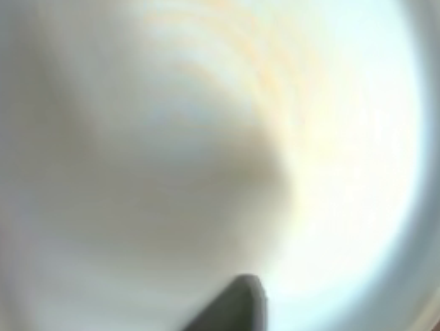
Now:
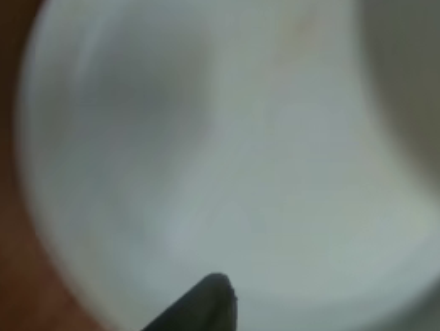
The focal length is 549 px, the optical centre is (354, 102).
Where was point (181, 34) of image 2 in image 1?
[13, 98]
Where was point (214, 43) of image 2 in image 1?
[43, 95]
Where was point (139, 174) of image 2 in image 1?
[38, 229]
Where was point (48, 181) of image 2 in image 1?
out of view
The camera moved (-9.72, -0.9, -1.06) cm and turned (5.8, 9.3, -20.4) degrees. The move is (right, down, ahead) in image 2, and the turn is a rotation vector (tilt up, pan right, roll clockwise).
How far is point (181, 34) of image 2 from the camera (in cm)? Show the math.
Match in image 1: (13, 98)
Lens distortion: small
With the camera's turn undone = (13, 98) rotated by (-5.8, -9.3, 20.4) degrees = (-104, 6)
Shift in x = -104 − 181 = -285 px
Pixels from centre = -104 − 354 = -458 px
Depth = (focal length × move right − pixels from centre × move ahead) / shift = (549 × (-9.72) − (-458) × (-1.06)) / (-285) = (-5336.28 − 485.48) / (-285) = -5821.76 / (-285) = 20.4 cm
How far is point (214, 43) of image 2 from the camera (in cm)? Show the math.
Match in image 1: (43, 95)
Lens distortion: small
With the camera's turn undone = (43, 95) rotated by (-5.8, -9.3, 20.4) degrees = (-68, 15)
Shift in x = -68 − 214 = -282 px
Pixels from centre = -68 − 354 = -422 px
Depth = (focal length × move right − pixels from centre × move ahead) / shift = (549 × (-9.72) − (-422) × (-1.06)) / (-282) = (-5336.28 − 447.32) / (-282) = -5783.6 / (-282) = 20.5 cm
